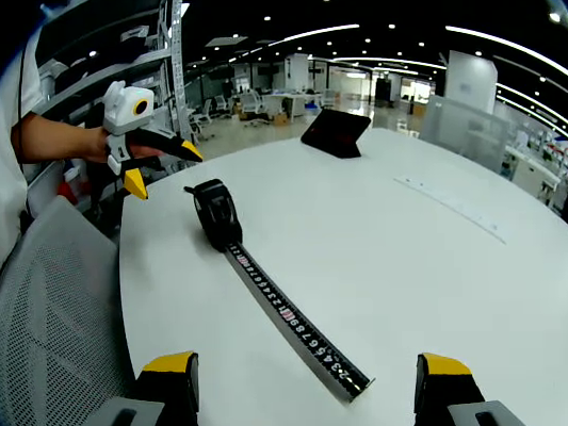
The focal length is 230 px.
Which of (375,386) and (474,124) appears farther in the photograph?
(474,124)

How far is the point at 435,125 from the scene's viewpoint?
0.886 metres

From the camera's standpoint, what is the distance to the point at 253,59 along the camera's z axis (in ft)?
16.685

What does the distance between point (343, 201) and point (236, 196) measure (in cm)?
20.5

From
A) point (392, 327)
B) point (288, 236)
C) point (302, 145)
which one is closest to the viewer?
point (392, 327)

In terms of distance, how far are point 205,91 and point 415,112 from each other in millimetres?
5201

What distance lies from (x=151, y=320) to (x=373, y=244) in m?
0.307

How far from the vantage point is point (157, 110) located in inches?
40.79

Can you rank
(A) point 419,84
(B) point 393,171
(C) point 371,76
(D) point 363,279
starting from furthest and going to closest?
(C) point 371,76 > (A) point 419,84 > (B) point 393,171 > (D) point 363,279

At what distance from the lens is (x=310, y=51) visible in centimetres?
501.1

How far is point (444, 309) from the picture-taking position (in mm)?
192

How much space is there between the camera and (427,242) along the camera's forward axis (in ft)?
0.940

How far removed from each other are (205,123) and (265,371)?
5541mm

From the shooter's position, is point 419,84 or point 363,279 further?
point 419,84

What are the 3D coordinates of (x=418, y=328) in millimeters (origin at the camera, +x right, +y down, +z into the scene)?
(138, 116, 180)

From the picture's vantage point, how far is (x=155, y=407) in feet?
0.167

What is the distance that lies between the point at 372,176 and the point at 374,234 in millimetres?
210

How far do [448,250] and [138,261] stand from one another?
484 millimetres

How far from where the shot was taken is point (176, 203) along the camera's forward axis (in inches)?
17.58

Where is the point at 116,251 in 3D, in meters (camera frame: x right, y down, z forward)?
(-0.317, 0.058, 0.336)

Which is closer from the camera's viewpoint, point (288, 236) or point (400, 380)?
point (400, 380)

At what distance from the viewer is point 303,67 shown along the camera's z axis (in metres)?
5.197

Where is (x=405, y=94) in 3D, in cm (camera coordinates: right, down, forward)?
(294.5, -318.1, 460.5)
